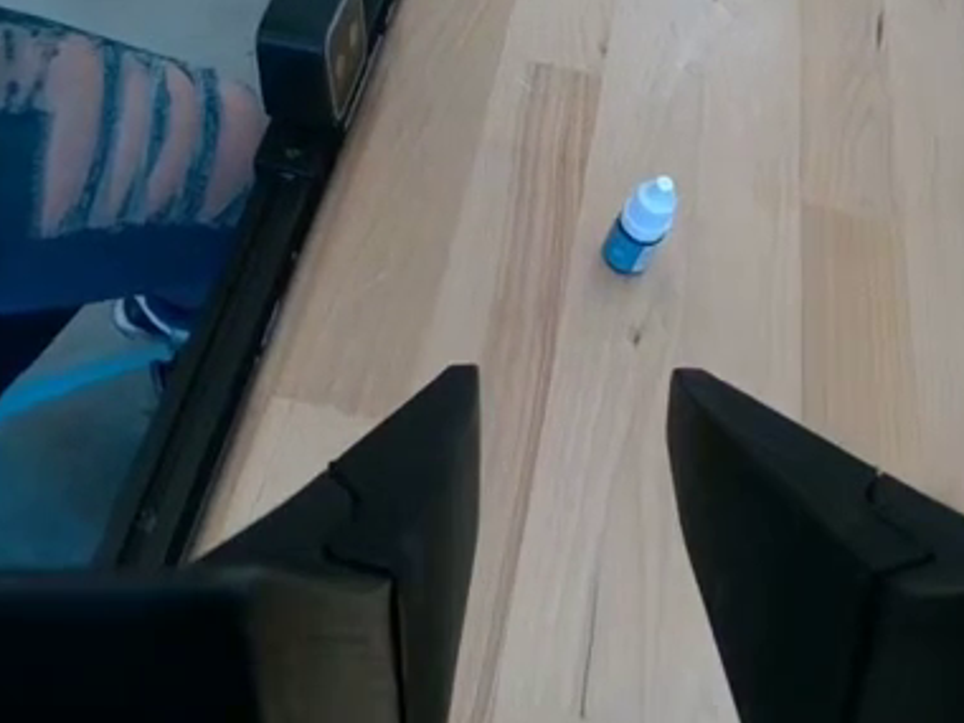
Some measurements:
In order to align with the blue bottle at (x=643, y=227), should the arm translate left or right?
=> The lateral correction needed for the blue bottle at (x=643, y=227) is to the right.
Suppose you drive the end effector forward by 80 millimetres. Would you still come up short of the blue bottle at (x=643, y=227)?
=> yes
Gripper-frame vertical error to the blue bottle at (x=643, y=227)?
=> The up/down move of the end effector in its own frame that lines it up with the blue bottle at (x=643, y=227) is 36 millimetres down.
